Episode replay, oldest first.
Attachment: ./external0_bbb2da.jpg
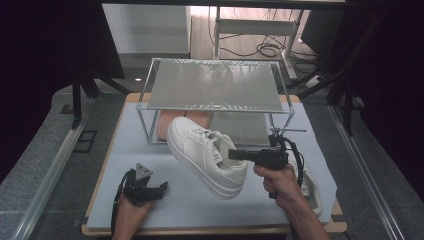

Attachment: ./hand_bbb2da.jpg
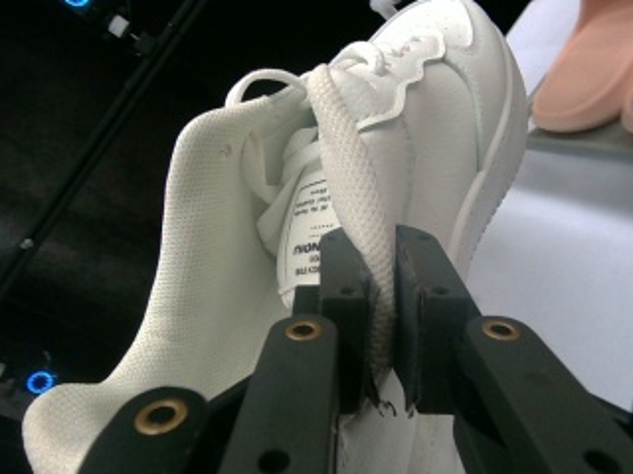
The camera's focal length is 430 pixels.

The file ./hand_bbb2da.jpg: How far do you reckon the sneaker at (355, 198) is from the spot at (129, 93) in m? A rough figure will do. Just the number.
1.13

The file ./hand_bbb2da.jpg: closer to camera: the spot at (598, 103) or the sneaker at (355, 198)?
sneaker at (355, 198)

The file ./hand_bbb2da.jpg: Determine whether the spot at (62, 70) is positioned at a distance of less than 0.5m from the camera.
No

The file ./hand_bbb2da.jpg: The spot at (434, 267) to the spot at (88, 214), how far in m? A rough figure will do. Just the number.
1.24

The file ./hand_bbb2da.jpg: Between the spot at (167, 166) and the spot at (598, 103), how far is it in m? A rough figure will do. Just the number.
1.06

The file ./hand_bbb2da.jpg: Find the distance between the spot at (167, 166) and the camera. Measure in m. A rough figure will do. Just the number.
1.17

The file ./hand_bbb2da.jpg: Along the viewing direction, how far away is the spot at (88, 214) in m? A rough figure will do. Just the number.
1.15

